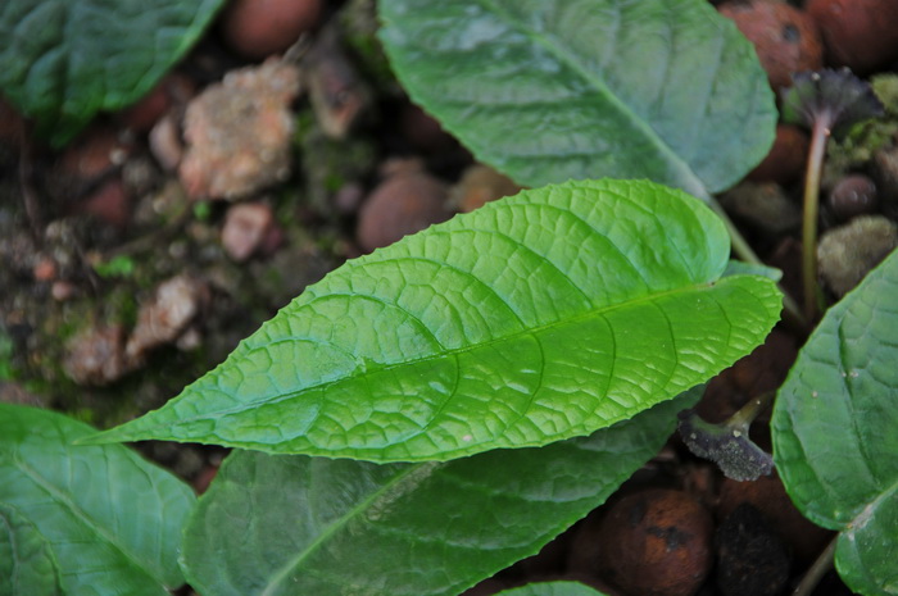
The plant stem @ column 812, row 215 length?
Around 3.0 centimetres
I'm curious how wide the large green leaf @ column 486, row 335 is.
Around 3.0 centimetres
how long is the large green leaf @ column 486, row 335
Around 8.7 centimetres
Give me the width of the rock @ column 240, row 132, please.
Around 2.0 centimetres
I need to know which of the rock @ column 240, row 132 and the large green leaf @ column 486, row 335 is farther from the camera.
The rock
The large green leaf @ column 486, row 335 is how far from the rock @ column 240, row 132?
Around 7.7 centimetres
Please report the distance between the lens and the plant stem @ column 812, row 215.
Around 21.0 centimetres
